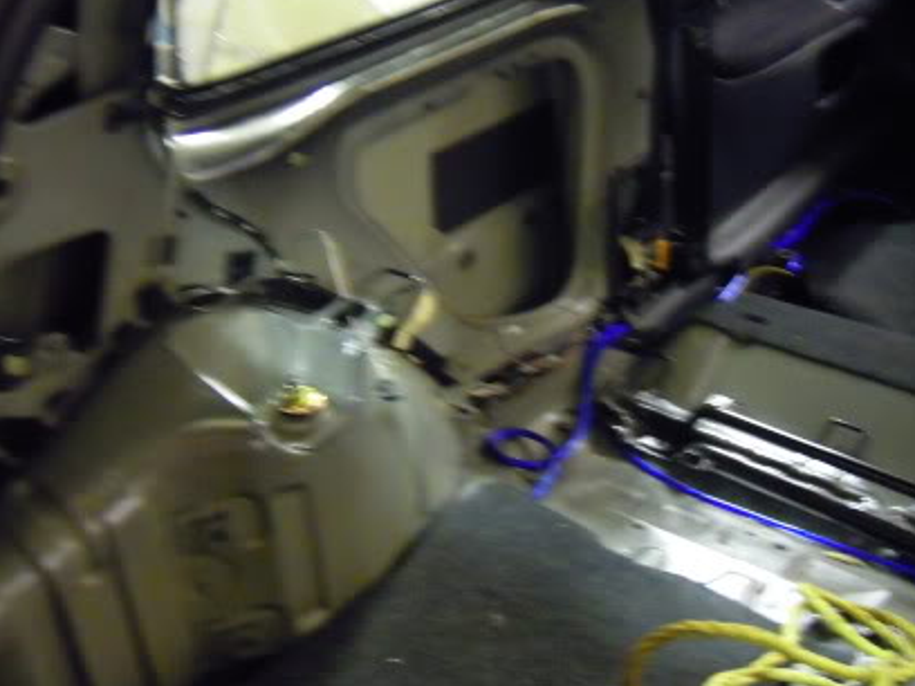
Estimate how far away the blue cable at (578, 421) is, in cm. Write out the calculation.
Endpoints: (627, 323), (511, 469)
Real span ≈ 23.7 cm
Apparent span = √((627 − 511)² + (469 − 323)²) = 186 px
Focal length ≈ 1160 px
Depth = focal length × real span ÷ apparent span = 1160 × 23.7 ÷ 186 = 147.8 cm
